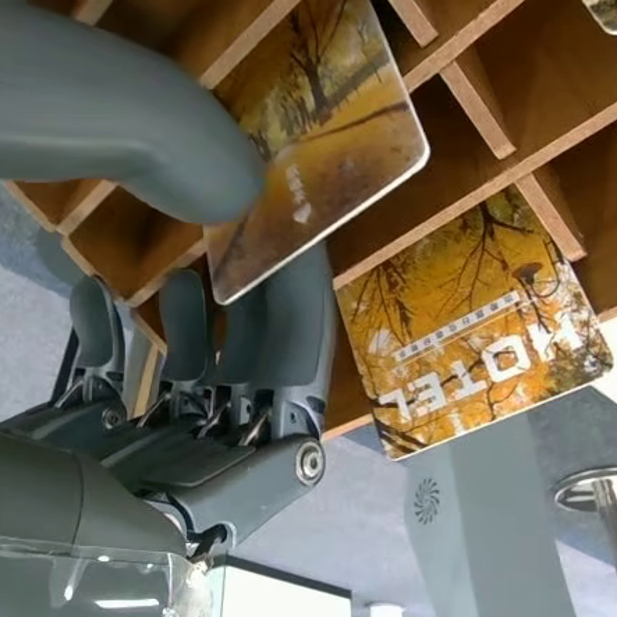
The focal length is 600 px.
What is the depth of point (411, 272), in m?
0.149
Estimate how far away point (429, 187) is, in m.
0.135
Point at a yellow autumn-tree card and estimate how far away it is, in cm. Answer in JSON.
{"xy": [465, 314], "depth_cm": 13.9}
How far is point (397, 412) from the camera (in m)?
0.145
